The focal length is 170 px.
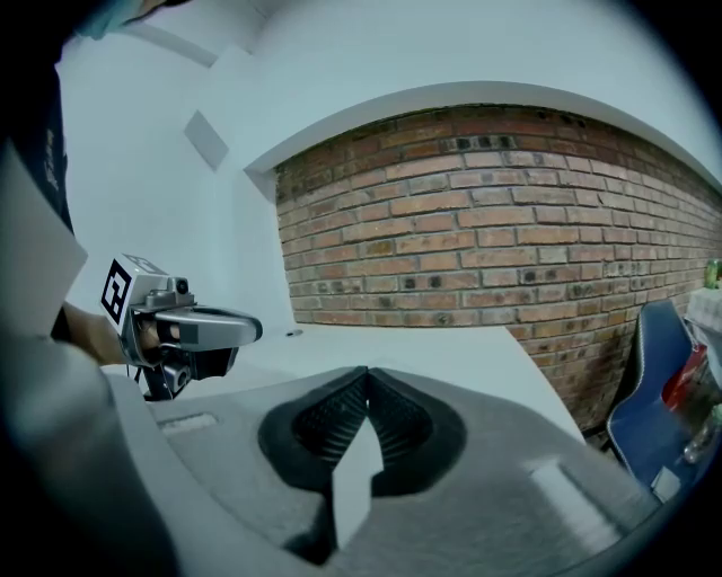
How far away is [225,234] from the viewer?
47.8cm

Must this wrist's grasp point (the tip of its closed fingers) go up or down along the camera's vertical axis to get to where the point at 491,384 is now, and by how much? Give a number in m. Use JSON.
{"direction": "down", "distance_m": 0.134}

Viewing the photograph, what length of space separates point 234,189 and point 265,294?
0.420 meters

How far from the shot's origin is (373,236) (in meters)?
0.536

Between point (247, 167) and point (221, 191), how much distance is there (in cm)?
14.1

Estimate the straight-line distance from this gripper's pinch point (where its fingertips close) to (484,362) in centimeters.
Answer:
37.0

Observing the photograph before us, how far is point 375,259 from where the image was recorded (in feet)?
1.806

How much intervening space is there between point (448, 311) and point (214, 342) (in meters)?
0.547

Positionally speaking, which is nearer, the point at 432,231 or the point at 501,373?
the point at 501,373

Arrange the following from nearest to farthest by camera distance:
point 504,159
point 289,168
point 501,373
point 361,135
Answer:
1. point 501,373
2. point 504,159
3. point 361,135
4. point 289,168

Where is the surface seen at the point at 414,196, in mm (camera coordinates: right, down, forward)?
(147, -274, 470)

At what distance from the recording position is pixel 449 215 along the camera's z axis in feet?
1.464

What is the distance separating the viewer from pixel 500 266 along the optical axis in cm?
42.1

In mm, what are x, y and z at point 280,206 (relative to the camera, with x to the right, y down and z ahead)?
(-366, -346, 648)

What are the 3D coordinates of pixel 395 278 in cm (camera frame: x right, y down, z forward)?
(9.4, -2.7, 53.8)

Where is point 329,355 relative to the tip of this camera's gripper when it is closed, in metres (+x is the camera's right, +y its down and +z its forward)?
(-0.092, 0.136, 0.343)

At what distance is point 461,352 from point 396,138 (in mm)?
664

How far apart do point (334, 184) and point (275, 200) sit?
301 millimetres

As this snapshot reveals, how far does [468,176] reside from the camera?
15.83 inches

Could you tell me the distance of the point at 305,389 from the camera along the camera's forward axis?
0.072 m

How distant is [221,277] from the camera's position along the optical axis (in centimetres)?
47.2

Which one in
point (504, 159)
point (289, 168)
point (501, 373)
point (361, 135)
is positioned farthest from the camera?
point (289, 168)

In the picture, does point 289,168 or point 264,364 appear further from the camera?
point 289,168

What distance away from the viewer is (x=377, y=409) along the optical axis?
9.2 cm

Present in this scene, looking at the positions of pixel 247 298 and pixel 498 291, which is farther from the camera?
pixel 247 298

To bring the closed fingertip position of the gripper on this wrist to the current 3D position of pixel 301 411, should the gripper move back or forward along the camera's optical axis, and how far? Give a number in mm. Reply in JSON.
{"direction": "back", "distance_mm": 53}

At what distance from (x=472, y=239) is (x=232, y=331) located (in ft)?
1.826
